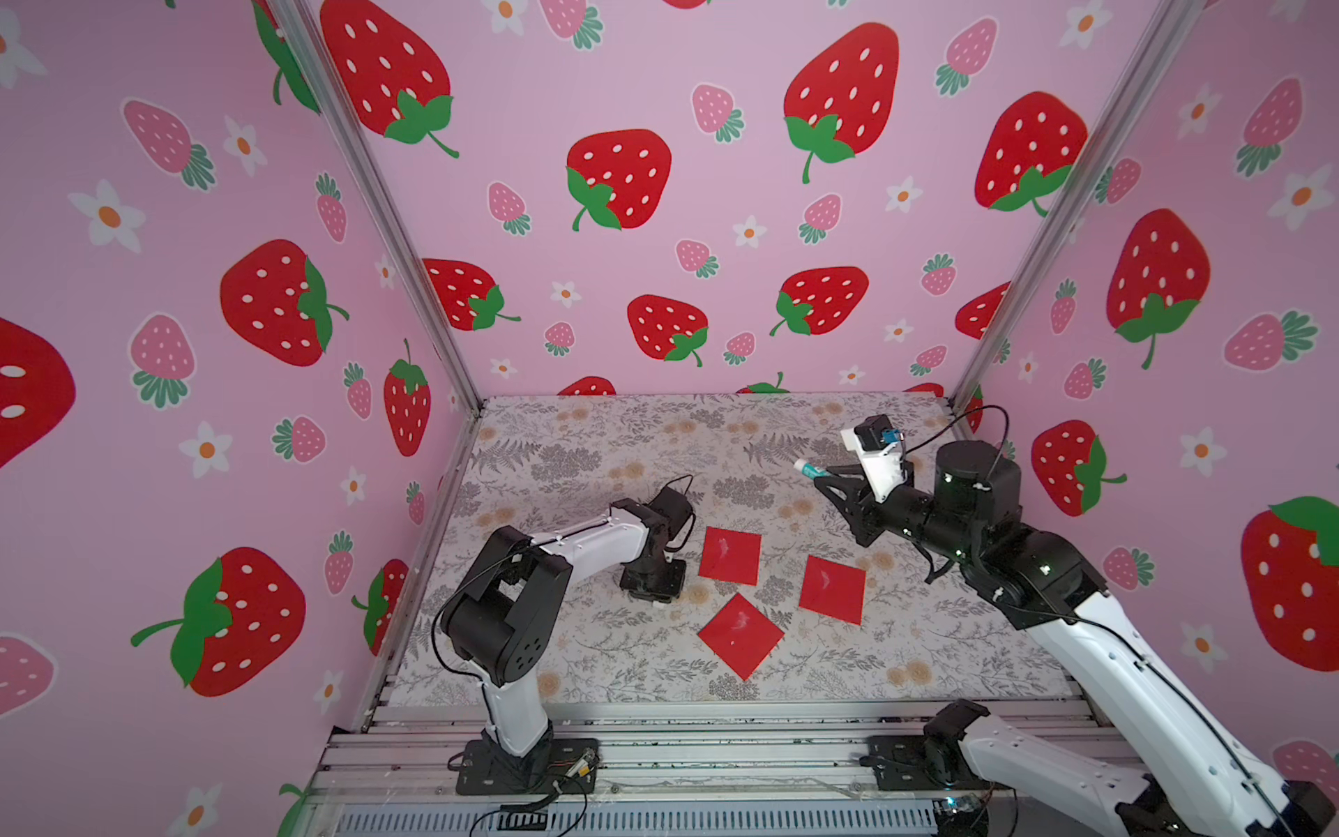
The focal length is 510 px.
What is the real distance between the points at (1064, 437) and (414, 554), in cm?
125.7
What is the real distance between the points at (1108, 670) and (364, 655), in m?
1.016
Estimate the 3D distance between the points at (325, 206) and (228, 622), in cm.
60.0
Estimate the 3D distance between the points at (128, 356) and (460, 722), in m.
0.645
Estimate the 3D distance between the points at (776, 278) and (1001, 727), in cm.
82.9
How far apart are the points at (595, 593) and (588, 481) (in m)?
0.260
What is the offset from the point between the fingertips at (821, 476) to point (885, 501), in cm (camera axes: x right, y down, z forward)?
4.7, 2.3, -9.5
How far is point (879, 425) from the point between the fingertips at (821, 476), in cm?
13.7
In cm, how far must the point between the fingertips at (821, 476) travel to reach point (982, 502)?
22.0
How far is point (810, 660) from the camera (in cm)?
85.7
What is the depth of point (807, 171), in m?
0.877
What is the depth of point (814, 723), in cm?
81.8
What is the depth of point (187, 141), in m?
0.563
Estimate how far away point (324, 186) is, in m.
0.773
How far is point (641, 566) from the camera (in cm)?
76.7
